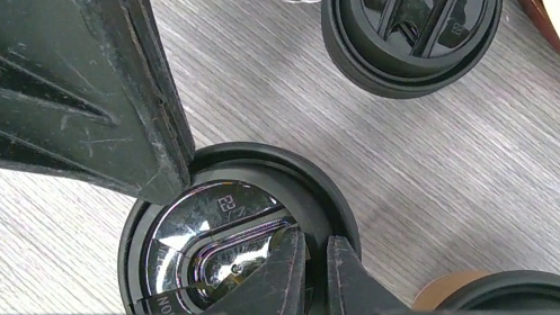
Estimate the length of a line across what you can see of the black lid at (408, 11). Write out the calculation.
True size ≈ 8.6 cm
Edge pixels: (322, 11), (499, 11)
Size in pixels = 499 − 322 = 177 px
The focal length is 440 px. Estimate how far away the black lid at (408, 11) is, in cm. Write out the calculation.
Distance = focal length × true size / size in pixels = 440 × 8.6 / 177 = 21.4 cm
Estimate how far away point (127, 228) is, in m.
0.153
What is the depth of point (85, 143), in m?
0.118
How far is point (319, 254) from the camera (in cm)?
14.1
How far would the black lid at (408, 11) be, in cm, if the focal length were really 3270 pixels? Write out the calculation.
Distance = focal length × true size / size in pixels = 3270 × 8.6 / 177 = 158.9 cm
